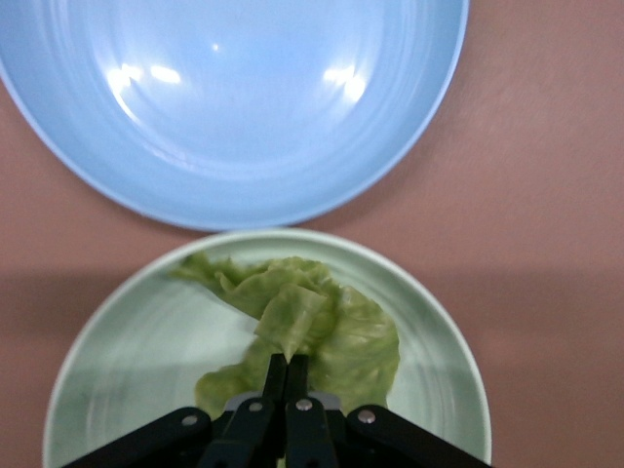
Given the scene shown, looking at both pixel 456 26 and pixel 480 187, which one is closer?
pixel 456 26

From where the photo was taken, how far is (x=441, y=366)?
0.591 feet

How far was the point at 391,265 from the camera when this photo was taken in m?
0.168

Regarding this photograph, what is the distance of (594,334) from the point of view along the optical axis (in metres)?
0.195

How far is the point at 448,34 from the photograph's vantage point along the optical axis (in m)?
0.158

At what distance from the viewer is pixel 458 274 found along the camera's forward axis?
0.190 meters

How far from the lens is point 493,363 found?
0.639 feet

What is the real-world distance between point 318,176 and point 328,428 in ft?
0.341

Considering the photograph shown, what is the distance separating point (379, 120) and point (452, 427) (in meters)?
0.151

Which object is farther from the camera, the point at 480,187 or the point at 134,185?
the point at 480,187

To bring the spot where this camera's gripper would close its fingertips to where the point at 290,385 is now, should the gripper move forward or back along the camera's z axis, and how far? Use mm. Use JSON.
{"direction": "back", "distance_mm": 31}

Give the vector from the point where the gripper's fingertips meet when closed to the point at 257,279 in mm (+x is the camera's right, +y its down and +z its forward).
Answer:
(-14, -41, 0)

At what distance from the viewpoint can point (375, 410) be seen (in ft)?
0.361

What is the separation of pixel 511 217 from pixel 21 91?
227 millimetres

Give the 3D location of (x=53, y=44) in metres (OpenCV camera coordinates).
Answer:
(-0.114, -0.083, 0.163)

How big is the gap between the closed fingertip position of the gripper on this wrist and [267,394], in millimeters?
38

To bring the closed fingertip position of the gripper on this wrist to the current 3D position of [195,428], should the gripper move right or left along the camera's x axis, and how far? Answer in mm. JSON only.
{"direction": "left", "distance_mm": 23}

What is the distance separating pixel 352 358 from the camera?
16.0 cm

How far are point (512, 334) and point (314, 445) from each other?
0.145 m

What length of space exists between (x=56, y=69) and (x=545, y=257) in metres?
0.247

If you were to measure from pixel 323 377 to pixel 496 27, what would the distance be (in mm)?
182

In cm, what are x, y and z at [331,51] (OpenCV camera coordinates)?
(0.8, -8.6, 17.5)

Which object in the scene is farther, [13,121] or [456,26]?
[13,121]

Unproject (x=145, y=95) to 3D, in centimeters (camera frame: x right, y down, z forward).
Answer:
(-7.8, -6.5, 17.3)

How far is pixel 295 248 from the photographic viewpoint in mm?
170
